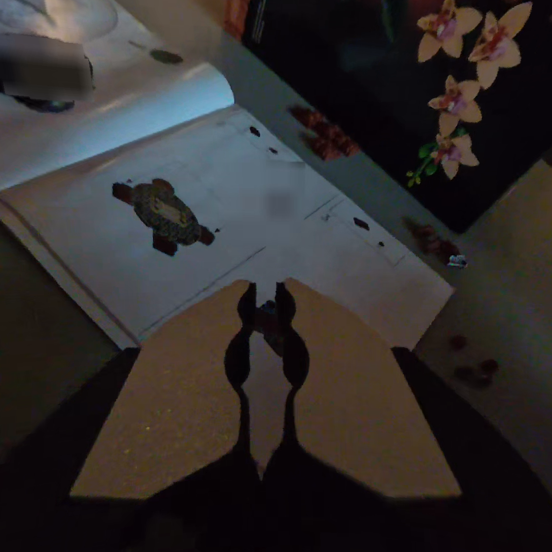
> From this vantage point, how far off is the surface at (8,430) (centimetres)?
13.7 centimetres.
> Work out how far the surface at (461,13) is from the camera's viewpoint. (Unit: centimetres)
23.5 centimetres.
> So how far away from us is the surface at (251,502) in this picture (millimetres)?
144 millimetres.
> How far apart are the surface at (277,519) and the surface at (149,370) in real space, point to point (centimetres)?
9.7 centimetres.
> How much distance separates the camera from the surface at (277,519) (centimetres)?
14.3 centimetres.
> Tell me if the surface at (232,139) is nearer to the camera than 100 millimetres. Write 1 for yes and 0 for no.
0
